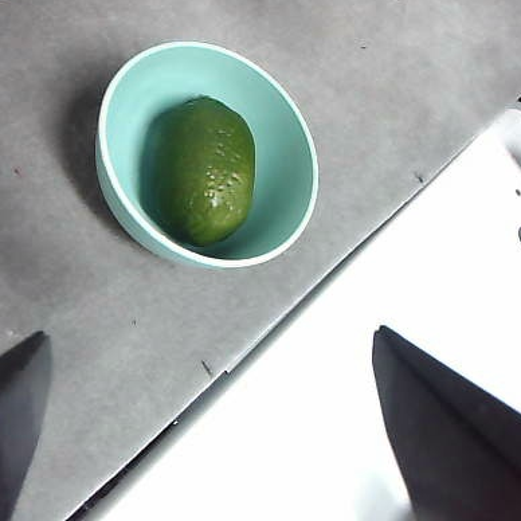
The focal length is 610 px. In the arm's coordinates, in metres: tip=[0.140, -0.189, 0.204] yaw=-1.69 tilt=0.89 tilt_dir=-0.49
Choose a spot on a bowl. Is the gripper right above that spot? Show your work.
Bowl: at (297, 145)
Spot straight below the gripper: (49, 431)
Error right in the image ~ 0.107 m
Error up in the image ~ 0.145 m
Image right, in the arm's axes = (cos(yaw), sin(yaw)) = (cos(-1.69), sin(-1.69)) = (-0.119, -0.993)
Image up, in the arm's axes = (-sin(yaw), cos(yaw)) = (0.993, -0.119)
Move = error right * image right + error up * image up = 0.107 * (-0.119, -0.993) + 0.145 * (0.993, -0.119) = (0.131, -0.124) m
Target = tip + move = (0.140, -0.189) + (0.131, -0.124) = (0.271, -0.313) m
Length of the move = sqrt(0.131**2 + (-0.124)**2) = 0.180 m
Lined up (within 0.02 m)? 0.180 >= 0.02, so no
